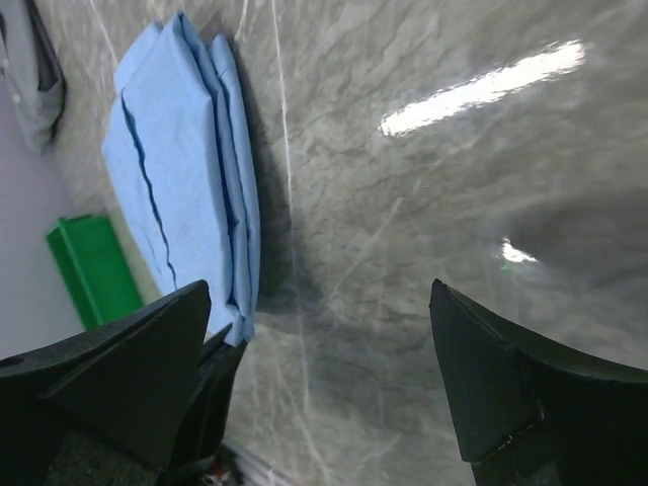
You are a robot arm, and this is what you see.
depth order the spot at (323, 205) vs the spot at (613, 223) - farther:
The spot at (323, 205).
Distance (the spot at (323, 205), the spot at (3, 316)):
75.2 cm.
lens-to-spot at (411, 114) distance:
17.2 cm.
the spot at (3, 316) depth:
69.4 cm.
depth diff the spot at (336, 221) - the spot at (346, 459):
-8.4 cm.
